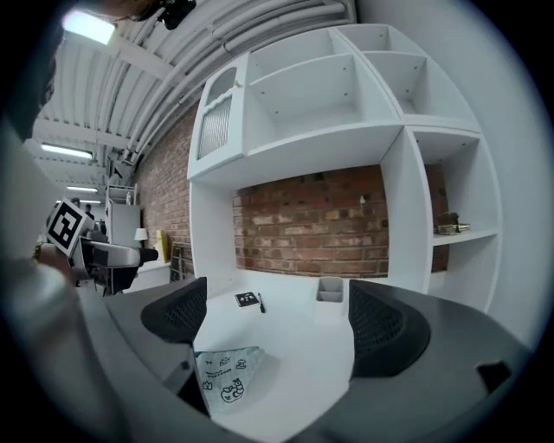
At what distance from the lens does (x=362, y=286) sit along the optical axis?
0.064m

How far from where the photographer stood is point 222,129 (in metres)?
0.383

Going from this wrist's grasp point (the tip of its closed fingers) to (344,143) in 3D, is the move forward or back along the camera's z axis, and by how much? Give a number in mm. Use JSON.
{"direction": "forward", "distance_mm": 180}

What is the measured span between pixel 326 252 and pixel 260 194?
436mm

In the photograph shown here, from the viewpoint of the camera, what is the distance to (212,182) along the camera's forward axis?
53.2 cm

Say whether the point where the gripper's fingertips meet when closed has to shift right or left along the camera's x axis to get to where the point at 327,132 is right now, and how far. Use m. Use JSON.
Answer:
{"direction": "right", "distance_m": 0.120}

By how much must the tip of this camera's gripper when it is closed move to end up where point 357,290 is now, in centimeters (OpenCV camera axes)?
(5.5, -1.0, -4.2)

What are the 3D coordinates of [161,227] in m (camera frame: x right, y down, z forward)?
(-1.375, 0.102, 1.245)

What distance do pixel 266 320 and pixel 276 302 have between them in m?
0.105

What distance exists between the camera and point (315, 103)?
0.449m

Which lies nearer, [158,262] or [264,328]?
[264,328]

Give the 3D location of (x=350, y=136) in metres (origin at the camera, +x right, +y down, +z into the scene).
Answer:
(0.173, -0.196, 0.256)

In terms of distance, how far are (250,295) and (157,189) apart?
1.854m

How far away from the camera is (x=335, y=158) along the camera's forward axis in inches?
14.86

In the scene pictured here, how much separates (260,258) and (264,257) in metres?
0.023

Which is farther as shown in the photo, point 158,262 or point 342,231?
point 158,262

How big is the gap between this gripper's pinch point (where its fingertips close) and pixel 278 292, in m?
0.504

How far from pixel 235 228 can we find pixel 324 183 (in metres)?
0.543

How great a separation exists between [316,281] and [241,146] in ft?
1.767

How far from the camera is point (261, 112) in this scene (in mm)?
444

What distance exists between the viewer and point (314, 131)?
0.264 metres

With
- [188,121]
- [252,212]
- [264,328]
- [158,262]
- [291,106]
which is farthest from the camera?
[188,121]

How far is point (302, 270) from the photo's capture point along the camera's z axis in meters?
0.589

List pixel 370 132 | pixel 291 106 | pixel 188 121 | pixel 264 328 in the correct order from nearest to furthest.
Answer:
pixel 370 132 → pixel 264 328 → pixel 291 106 → pixel 188 121

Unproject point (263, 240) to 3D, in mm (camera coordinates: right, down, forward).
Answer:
(-73, 114, 676)

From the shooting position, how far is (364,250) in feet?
1.576

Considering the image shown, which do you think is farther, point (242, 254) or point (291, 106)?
point (242, 254)
